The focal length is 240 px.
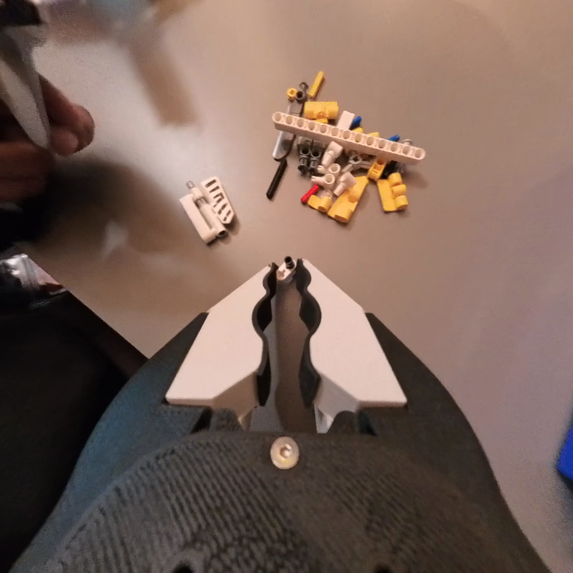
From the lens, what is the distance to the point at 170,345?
0.260 ft

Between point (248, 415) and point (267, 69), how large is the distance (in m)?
0.25

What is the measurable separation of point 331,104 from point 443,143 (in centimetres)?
8.5

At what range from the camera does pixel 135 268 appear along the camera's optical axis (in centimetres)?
17.0

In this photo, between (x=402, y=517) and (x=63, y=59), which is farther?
(x=63, y=59)

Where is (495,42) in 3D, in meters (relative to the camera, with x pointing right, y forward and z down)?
(0.160, 0.184, -0.187)

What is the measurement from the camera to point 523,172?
164 mm

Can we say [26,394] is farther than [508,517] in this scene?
Yes

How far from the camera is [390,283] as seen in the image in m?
0.16

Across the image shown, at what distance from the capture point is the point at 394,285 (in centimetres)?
15.6

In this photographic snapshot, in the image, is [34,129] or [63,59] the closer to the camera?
[34,129]

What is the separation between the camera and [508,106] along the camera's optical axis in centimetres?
17.4

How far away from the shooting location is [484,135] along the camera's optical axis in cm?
17.1

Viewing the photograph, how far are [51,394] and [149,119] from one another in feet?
0.71

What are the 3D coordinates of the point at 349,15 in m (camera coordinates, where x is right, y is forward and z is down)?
(0.052, 0.199, -0.224)

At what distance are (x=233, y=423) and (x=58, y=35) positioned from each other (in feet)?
1.18

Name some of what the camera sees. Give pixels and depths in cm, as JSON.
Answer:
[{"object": "white ribbed assembly", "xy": [209, 207], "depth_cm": 16.8}, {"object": "black pin", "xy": [289, 260], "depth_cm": 15.8}, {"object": "long white holed beam", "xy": [347, 136], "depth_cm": 16.2}]

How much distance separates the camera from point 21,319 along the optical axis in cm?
19.1
